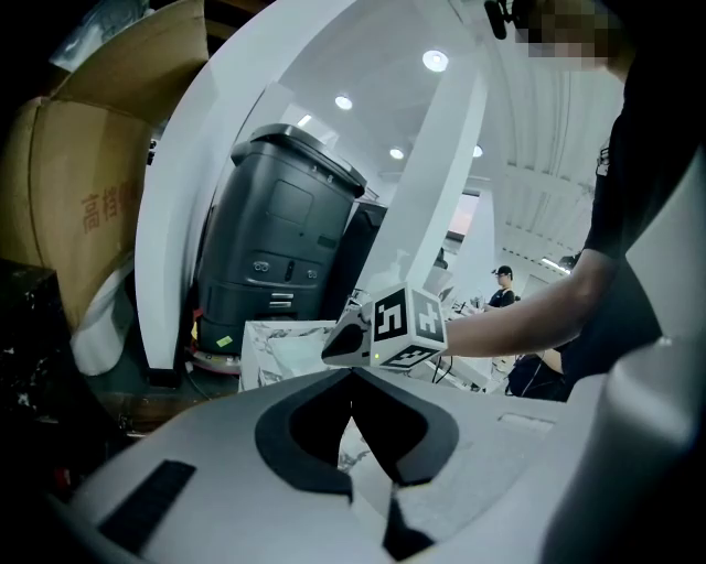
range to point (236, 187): 17.8 in
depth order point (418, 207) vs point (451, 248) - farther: point (451, 248)
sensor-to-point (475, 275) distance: 164.6 in
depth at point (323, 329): 17.3 in
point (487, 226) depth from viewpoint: 157.0 in
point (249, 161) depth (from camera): 16.9 in
